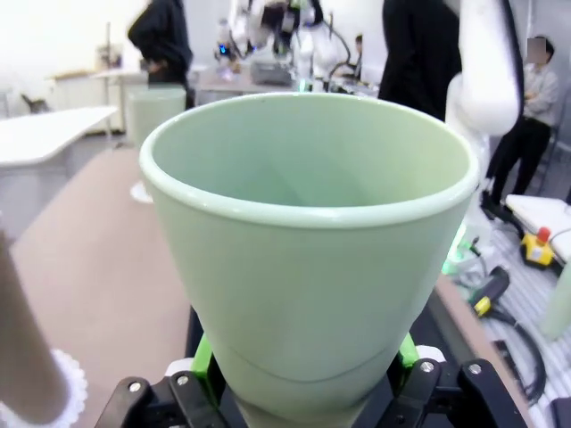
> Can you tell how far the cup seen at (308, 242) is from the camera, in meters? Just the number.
0.048
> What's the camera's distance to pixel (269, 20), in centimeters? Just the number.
58.6
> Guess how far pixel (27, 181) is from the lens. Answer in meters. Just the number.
0.786
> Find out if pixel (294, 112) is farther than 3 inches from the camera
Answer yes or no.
Yes
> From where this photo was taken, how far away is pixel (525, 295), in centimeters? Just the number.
56.2
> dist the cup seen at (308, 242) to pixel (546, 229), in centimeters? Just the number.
89.3
